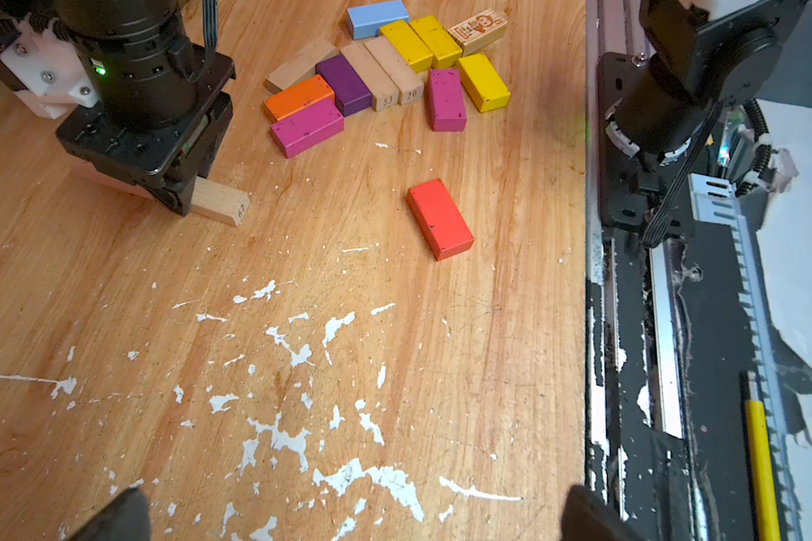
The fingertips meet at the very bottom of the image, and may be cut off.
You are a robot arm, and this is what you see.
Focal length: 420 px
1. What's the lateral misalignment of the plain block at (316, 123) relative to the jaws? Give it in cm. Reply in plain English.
The sideways correction needed to align the end effector with the plain block at (316, 123) is 3.4 centimetres left.
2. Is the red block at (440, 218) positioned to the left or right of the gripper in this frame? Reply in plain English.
To line up with the red block at (440, 218), the gripper must shift right.
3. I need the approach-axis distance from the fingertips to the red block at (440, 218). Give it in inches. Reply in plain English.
The fingertips would come level with the red block at (440, 218) after a forward move of 9.8 inches.
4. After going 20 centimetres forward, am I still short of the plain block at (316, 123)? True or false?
true
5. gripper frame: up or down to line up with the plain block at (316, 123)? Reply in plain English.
To aim directly at the plain block at (316, 123), the end effector must shift, in its own frame, up.
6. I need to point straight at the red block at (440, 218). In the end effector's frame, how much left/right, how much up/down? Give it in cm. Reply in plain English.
The in-plane displacement from the gripper axis to the red block at (440, 218) amounts to 6.8 centimetres right and 2.6 centimetres down.
